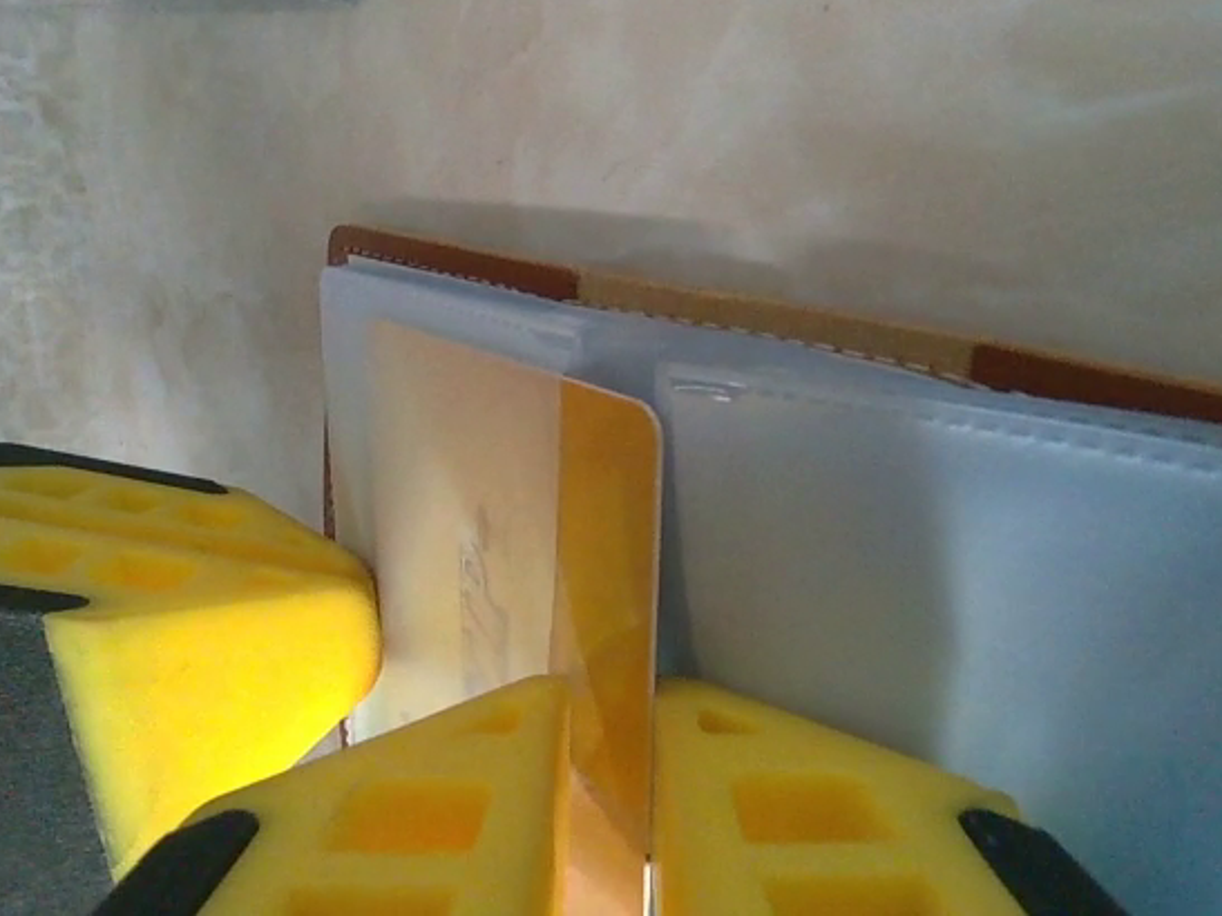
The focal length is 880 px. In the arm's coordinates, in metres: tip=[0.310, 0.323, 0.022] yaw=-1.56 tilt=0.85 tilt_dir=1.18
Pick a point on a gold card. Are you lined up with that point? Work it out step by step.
Gold card: pixel (606, 517)
Going straight down, the gripper lands at: (614, 721)
Gap right in the picture ≈ 0.002 m
Gap up in the picture ≈ 0.023 m
Picture right, in the arm's axes = (cos(yaw), sin(yaw)) = (cos(-1.56), sin(-1.56)) = (0.011, -1.000)
Picture up, in the arm's axes = (-sin(yaw), cos(yaw)) = (1.000, 0.011)
Move = gap right · picture right + gap up · picture up = 0.002 · (0.011, -1.000) + 0.023 · (1.000, 0.011) = (0.023, -0.002) m
Target = tip + move = (0.310, 0.323) + (0.023, -0.002) = (0.333, 0.321) m
Length of the move = √(0.023² + (-0.002)²) = 0.023 m
Lined up (within 0.02 m)? 0.023 ≥ 0.02, so no
